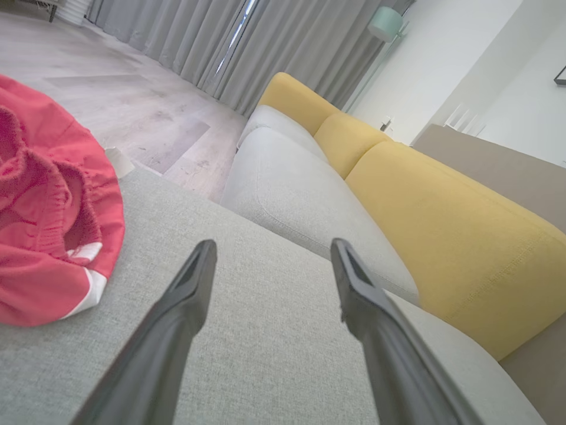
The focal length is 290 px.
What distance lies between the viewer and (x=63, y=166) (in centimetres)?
20.7

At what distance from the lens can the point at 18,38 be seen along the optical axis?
1.536 metres

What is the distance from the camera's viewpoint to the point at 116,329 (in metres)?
0.190

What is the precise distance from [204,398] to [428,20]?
3381 mm

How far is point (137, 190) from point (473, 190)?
39.11 inches

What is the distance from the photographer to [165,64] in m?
3.290

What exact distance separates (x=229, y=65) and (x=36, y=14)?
180.1 cm

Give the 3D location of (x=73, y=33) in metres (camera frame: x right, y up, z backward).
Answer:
(-1.690, 1.446, -2.244)

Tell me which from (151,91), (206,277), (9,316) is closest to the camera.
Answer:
(206,277)

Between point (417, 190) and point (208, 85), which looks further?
point (208, 85)

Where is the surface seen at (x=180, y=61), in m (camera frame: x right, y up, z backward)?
(-1.176, 1.731, -3.291)

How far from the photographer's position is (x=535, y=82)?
163.1 centimetres

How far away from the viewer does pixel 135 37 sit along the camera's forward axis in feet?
10.296

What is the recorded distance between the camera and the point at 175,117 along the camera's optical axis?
1966mm

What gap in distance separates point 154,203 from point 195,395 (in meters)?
0.226

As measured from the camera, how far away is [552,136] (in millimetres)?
1404

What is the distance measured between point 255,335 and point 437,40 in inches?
110.61

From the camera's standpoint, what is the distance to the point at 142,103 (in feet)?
5.993

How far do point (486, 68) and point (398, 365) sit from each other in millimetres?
2235

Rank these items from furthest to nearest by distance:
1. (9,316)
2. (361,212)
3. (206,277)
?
(361,212) → (9,316) → (206,277)

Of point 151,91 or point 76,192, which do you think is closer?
point 76,192

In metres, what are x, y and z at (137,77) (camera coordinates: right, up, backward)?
(-1.152, 1.071, -2.259)

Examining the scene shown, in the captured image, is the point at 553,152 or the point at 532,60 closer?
the point at 553,152
